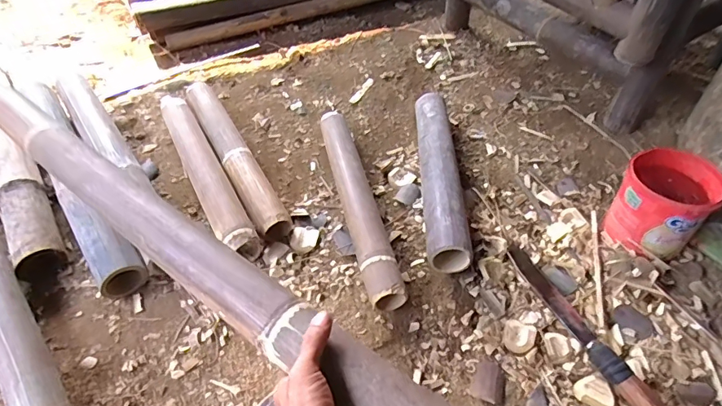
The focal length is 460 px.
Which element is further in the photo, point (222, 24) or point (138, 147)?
point (222, 24)

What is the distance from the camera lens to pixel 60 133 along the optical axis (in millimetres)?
670

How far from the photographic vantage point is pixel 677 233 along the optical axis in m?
0.75

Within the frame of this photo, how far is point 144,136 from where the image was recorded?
40.70 inches

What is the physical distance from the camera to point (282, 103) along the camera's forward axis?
112.9cm

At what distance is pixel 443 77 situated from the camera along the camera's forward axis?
122.0cm

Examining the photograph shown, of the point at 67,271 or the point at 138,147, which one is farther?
the point at 138,147

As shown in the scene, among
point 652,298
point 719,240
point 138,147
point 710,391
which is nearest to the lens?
point 710,391

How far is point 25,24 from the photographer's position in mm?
1347

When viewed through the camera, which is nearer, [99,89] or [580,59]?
[580,59]

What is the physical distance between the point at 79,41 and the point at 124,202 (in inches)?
38.04

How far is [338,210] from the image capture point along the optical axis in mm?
894

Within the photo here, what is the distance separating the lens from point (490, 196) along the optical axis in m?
0.92

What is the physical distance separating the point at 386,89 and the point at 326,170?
33.1 cm

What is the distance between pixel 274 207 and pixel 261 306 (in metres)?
0.39

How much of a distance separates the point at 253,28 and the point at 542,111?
0.81 metres

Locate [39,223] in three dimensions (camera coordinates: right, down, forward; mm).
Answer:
(-552, 36, 796)

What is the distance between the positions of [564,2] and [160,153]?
89.6 centimetres

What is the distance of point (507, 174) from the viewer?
964mm

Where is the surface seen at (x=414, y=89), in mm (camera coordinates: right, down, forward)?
(137, -291, 1187)

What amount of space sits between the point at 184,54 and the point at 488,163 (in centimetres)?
85.4

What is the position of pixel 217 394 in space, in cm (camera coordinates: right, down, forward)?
(-21.0, 28.0, 67.9)

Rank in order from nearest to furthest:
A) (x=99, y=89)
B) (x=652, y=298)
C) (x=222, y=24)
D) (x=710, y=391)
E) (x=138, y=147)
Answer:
(x=710, y=391), (x=652, y=298), (x=138, y=147), (x=99, y=89), (x=222, y=24)
